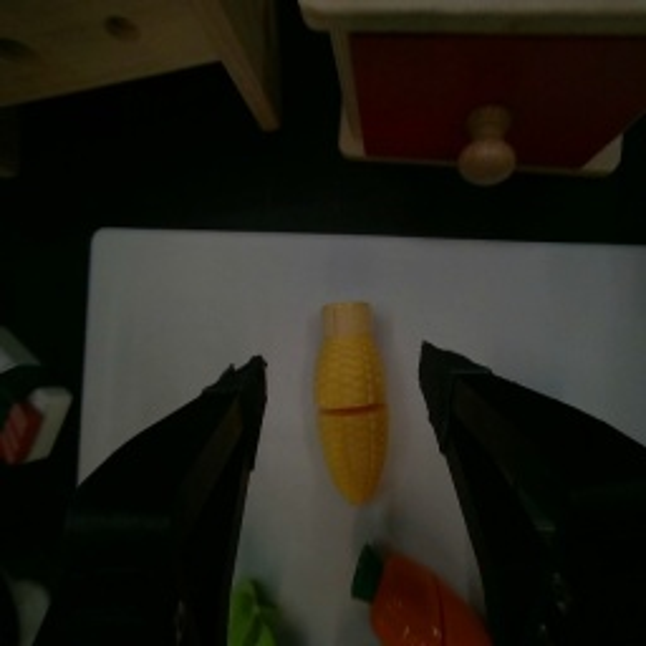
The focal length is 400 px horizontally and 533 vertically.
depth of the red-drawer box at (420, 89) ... 0.170 m
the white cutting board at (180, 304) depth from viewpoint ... 0.256 m
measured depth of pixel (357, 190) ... 0.240 m
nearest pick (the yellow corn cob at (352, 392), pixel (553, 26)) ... Pixel (553, 26)
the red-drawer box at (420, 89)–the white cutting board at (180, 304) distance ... 0.173 m
